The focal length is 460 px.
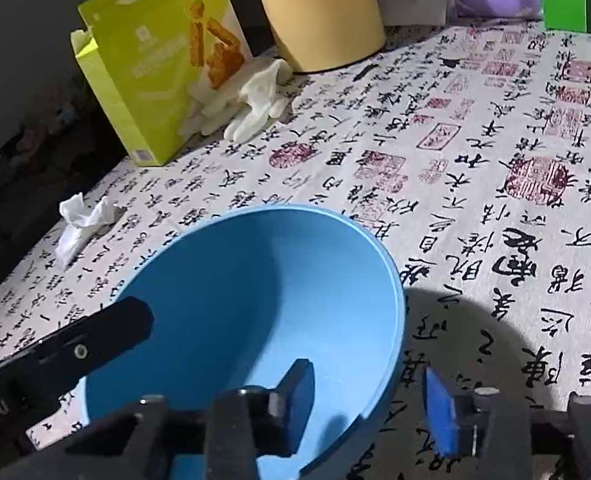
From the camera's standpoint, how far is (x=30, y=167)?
5.794 feet

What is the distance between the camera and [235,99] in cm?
49.5

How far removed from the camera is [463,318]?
23.5cm

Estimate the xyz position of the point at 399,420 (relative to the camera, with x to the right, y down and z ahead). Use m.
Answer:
(0.049, 0.087, 0.204)

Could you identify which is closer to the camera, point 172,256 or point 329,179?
point 172,256

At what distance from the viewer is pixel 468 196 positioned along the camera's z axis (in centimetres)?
30.5

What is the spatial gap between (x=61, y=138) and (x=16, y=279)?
1625 mm

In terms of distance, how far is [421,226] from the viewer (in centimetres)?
29.8

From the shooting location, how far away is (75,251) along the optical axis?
425 millimetres

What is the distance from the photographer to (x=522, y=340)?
8.38 inches

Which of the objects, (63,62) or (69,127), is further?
(63,62)

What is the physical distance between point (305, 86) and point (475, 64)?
0.203 metres

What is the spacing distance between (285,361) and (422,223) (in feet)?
0.457

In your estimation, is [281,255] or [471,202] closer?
[281,255]

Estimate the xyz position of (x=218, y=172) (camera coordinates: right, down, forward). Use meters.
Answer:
(-0.076, -0.066, 0.443)

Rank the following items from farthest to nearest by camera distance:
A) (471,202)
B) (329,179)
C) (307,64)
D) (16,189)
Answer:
(16,189) → (307,64) → (329,179) → (471,202)

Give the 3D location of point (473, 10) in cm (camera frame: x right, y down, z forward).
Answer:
(24.4, -33.9, 56.5)

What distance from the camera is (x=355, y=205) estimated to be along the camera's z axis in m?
0.336

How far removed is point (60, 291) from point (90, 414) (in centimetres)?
27.0

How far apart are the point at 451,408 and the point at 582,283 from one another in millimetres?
184

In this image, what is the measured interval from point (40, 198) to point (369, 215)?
1.950 meters

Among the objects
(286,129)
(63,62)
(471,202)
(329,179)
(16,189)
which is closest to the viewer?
(471,202)

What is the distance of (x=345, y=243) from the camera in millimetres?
194
